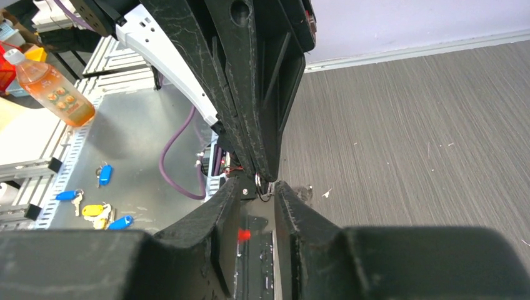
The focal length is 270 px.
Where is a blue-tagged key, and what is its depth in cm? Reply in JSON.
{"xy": [67, 196], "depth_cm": 57.4}
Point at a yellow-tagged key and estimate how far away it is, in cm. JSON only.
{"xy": [92, 209], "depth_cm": 54.6}
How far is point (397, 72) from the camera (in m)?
0.603
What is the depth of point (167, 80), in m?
0.734
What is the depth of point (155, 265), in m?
0.043
